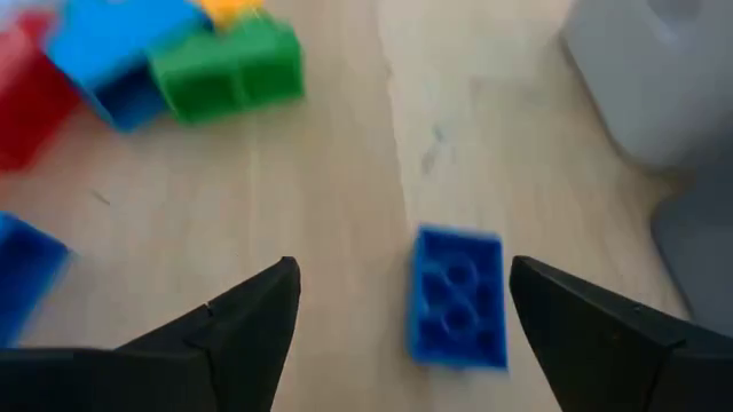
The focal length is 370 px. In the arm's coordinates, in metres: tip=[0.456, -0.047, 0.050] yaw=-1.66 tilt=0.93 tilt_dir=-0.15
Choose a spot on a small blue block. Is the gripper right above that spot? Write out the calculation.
Small blue block: pixel (458, 298)
Spot straight below the gripper: (385, 313)
Gap right in the image ≈ 0.022 m
Gap up in the image ≈ 0.000 m
Image right, in the arm's axes = (cos(yaw), sin(yaw)) = (cos(-1.66), sin(-1.66)) = (-0.089, -0.996)
Image up, in the arm's axes = (-sin(yaw), cos(yaw)) = (0.996, -0.089)
Move = gap right * image right + gap up * image up = 0.022 * (-0.089, -0.996) + 0.000 * (0.996, -0.089) = (-0.002, -0.022) m
Target = tip + move = (0.456, -0.047) + (-0.002, -0.022) = (0.454, -0.069) m
Length of the move = sqrt((-0.002)^2 + (-0.022)^2) = 0.022 m
Lined up (within 0.02 m)? 0.022 >= 0.02, so no
